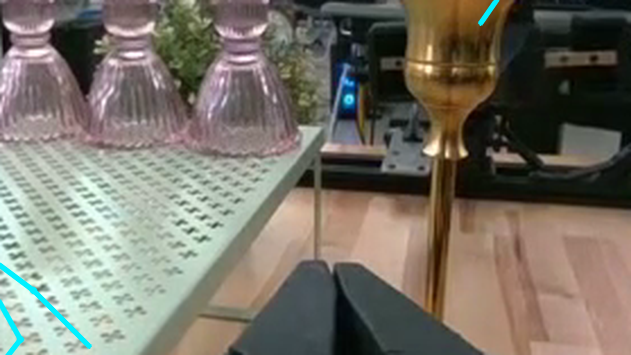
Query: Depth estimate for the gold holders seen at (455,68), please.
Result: 18.5 centimetres
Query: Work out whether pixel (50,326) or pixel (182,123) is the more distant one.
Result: pixel (182,123)
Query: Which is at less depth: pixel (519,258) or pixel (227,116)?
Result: pixel (227,116)
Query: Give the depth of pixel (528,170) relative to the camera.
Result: 75.8 centimetres
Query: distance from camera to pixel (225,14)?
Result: 42.1 centimetres
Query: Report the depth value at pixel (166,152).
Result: 42.5 centimetres
